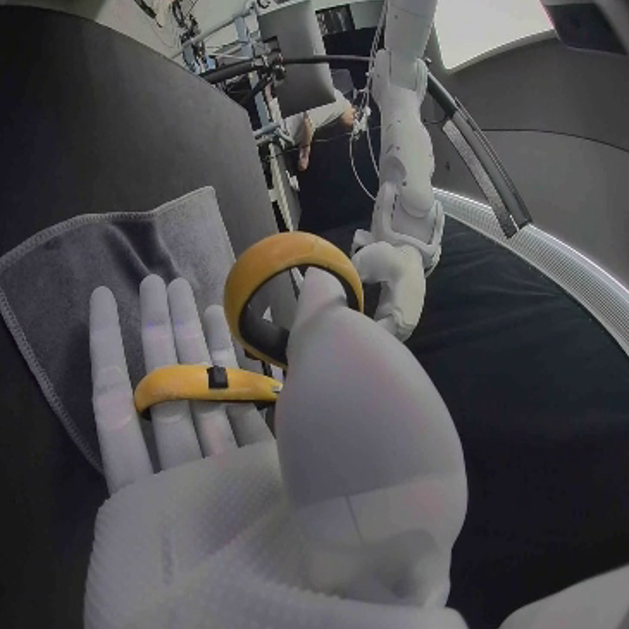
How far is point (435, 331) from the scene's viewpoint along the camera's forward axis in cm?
112.6

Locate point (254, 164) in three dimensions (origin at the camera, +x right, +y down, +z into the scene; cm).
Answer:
(-15.7, -33.1, 57.3)

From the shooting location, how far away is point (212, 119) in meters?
0.343

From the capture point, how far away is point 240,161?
463 mm

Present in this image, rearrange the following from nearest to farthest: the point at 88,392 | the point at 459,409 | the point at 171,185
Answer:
the point at 88,392 → the point at 171,185 → the point at 459,409

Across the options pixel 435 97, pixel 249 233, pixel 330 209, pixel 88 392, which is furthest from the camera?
pixel 330 209

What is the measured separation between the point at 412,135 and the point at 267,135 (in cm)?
138.9

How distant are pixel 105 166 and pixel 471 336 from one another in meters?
1.319

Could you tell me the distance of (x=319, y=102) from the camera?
111.3 cm

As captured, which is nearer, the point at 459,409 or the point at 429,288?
the point at 459,409

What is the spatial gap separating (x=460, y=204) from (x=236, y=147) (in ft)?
6.975

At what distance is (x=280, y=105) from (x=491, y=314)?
1487 millimetres

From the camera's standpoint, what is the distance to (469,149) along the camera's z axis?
0.581 metres

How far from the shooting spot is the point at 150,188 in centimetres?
18.0

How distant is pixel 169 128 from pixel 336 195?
2.368 meters

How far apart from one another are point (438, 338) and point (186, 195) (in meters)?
1.167

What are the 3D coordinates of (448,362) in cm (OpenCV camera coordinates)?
(62.0, 16.8, 96.8)

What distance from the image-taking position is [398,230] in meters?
0.287

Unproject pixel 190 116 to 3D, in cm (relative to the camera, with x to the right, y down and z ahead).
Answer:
(-17.5, -24.0, 26.6)

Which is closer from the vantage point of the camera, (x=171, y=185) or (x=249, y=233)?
(x=171, y=185)

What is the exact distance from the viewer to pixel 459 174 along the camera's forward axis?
5.749 ft

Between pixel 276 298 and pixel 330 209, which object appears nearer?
pixel 276 298

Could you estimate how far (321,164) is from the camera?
224.5cm
